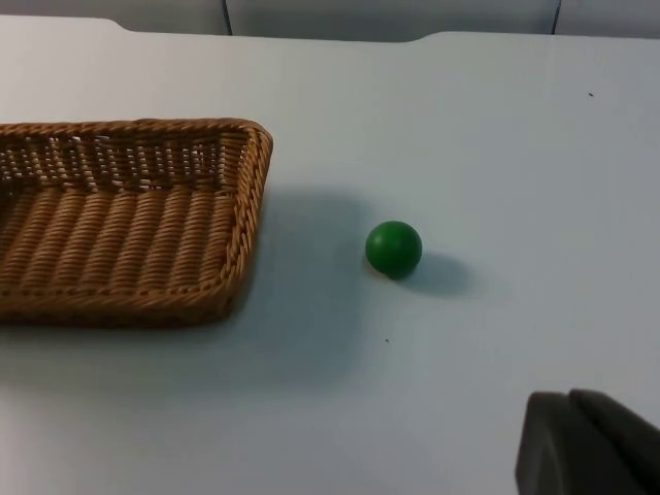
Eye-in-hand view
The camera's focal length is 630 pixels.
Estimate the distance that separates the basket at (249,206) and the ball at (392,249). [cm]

11.8

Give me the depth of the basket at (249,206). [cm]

49.6

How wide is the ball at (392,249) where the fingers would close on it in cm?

4.4

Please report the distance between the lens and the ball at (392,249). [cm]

47.8

